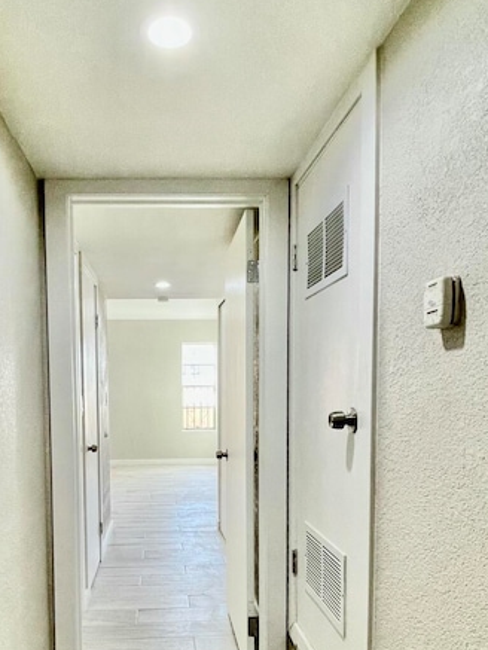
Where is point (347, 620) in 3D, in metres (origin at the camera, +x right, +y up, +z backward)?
(0.29, -0.84, -1.33)

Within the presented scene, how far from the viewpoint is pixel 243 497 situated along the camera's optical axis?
2245 mm

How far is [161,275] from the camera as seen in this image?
13.5 ft

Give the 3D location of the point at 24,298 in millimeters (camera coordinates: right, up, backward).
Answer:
(-761, 78, -1703)

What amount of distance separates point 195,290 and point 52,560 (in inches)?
127

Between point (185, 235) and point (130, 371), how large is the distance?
4872 millimetres

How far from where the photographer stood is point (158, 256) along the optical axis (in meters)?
3.48

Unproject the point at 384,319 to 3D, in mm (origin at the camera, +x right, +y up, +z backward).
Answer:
(326, -4, -1279)

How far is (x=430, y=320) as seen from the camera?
40.5 inches

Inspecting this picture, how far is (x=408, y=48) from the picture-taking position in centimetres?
127

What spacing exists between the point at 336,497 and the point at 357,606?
319 mm

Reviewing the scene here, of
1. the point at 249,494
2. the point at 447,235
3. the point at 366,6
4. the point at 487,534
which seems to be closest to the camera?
the point at 487,534

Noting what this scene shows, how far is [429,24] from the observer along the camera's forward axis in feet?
3.91

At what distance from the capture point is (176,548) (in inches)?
149

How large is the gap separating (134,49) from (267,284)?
1.01 m

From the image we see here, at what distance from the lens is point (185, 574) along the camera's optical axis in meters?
3.24

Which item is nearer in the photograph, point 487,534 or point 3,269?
point 487,534

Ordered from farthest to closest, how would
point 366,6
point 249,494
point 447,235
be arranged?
point 249,494, point 366,6, point 447,235

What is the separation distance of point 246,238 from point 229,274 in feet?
1.60

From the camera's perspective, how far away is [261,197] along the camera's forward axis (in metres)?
2.17

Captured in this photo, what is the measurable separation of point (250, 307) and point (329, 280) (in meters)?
0.63

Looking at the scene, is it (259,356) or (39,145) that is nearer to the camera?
(39,145)
